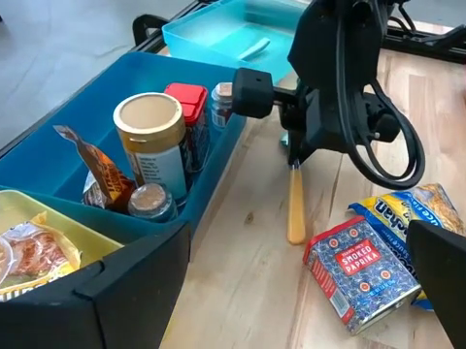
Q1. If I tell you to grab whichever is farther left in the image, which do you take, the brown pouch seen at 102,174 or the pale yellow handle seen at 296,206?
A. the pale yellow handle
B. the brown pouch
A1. B

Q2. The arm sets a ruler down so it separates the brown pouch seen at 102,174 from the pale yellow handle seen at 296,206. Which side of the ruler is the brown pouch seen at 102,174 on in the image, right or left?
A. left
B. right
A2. A

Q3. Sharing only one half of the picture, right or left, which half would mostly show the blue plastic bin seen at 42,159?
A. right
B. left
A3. B

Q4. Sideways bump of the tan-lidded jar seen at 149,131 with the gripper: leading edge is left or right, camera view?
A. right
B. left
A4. B

